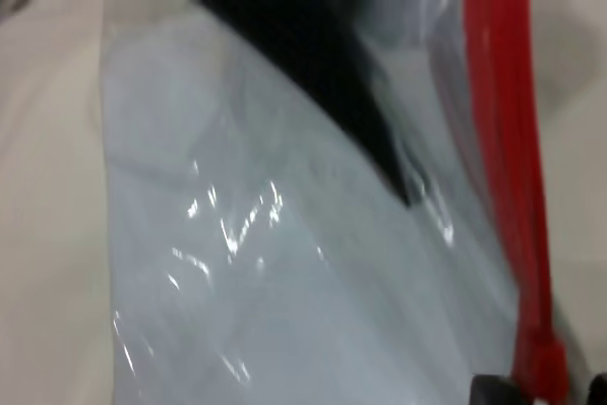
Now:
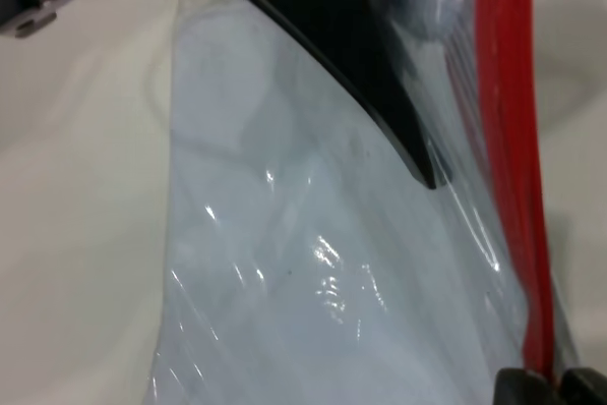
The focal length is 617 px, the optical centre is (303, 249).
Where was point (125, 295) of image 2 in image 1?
[78, 343]
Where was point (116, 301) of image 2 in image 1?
[68, 350]
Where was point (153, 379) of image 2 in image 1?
out of view
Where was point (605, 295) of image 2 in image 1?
[581, 331]
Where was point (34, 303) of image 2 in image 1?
out of view
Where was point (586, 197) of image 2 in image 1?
[556, 229]
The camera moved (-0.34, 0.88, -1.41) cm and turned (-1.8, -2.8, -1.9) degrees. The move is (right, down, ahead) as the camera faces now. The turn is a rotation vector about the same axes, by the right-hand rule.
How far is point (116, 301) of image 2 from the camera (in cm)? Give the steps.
Same point in image 1: (68, 350)
Lens distortion: small
Without the rotation = (68, 350) rotated by (1.8, 2.8, 1.9) degrees = (100, 321)
Parallax in y = 321 - 301 = 20 px
Pixels from centre = 321 - 249 = 72 px
Depth = (focal length · move down - pixels from centre · move ahead) / parallax = (617 · 0.88 - 72 · (-1.41)) / 20 = (542.96 - (-101.52)) / 20 = 644.48 / 20 = 32.2 cm
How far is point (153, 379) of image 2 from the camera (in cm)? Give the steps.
Same point in image 1: out of view, so can't triangulate
Estimated depth ≈ 31.2 cm
